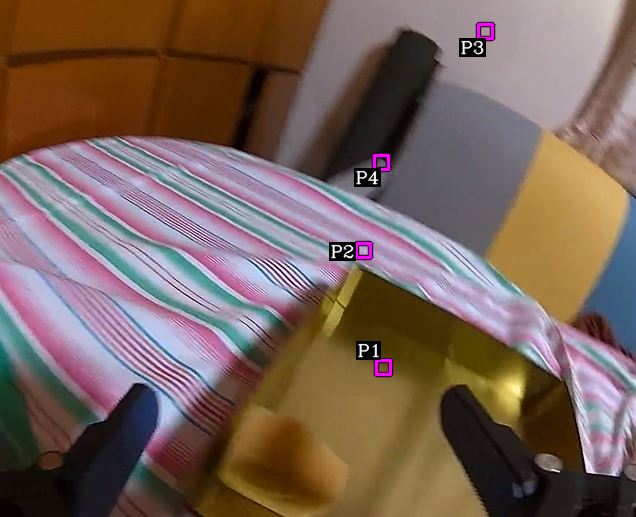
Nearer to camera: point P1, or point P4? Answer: The closer one is point P1.
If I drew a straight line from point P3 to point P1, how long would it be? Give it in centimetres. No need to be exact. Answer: ~125 centimetres
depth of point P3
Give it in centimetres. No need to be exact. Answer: I'd estimate 96 centimetres.
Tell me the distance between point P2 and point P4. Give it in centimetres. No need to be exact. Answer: 63 centimetres or so.
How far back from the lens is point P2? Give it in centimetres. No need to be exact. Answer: Approximately 48 centimetres.
